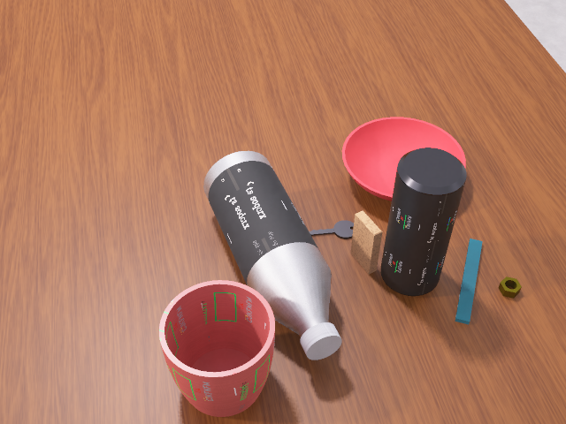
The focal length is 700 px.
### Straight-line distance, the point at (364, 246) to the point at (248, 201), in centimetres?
11.1 cm

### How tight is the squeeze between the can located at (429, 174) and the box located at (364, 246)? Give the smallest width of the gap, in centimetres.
0.3 cm

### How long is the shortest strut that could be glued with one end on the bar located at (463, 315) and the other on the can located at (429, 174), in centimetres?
2.0 cm

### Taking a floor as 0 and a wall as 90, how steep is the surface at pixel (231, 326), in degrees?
80°

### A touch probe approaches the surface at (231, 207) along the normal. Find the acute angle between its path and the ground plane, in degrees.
44°

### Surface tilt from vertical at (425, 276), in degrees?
0°

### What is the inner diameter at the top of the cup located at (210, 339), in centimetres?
7.6 cm

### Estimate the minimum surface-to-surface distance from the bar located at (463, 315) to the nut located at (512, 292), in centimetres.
2.0 cm

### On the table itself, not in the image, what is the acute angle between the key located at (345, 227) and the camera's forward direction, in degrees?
67°

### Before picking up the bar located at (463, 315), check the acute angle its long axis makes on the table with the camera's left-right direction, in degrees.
72°

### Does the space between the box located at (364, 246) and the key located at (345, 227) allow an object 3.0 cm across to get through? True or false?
false

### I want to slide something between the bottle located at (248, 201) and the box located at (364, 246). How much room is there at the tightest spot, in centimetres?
4.1 cm

